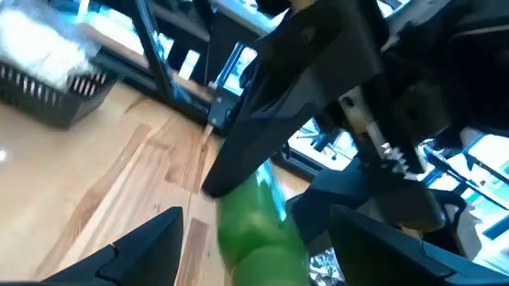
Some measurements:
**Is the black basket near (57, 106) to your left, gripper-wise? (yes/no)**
Yes

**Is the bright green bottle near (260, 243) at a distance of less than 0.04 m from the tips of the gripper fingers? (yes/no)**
Yes

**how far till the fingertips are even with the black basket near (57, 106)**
0.202 m

